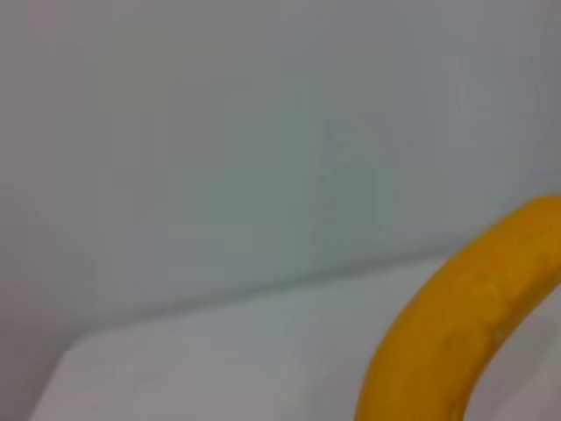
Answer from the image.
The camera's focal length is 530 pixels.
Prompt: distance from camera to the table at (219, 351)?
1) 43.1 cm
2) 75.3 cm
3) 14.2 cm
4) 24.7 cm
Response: 1

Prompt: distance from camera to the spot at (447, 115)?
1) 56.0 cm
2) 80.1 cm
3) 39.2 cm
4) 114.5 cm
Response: 3

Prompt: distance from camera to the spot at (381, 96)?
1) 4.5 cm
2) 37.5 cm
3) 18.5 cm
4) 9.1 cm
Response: 2

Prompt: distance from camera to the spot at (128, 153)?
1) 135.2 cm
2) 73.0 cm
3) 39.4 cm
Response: 3

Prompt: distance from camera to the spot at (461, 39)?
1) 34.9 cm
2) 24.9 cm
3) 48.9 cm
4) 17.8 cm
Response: 1

